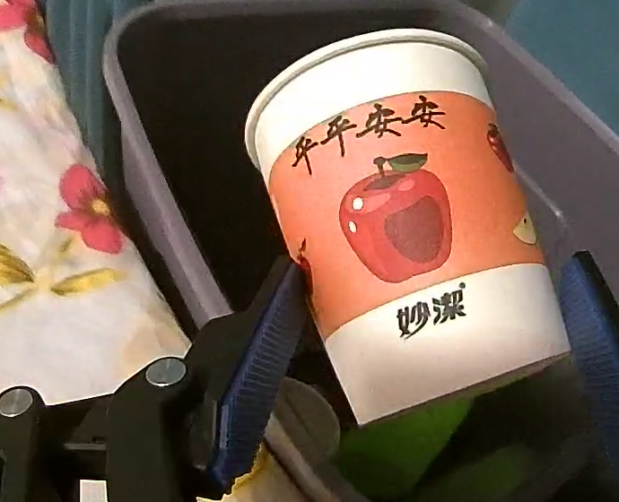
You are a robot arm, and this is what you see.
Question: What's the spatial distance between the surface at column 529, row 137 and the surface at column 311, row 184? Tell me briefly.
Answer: Straight-line distance, the surface at column 529, row 137 to the surface at column 311, row 184: 22.4 cm.

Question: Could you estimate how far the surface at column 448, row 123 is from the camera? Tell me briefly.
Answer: Along the camera's viewing axis, the surface at column 448, row 123 is 11.3 cm out.

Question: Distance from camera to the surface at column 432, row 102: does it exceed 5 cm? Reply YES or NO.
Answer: YES

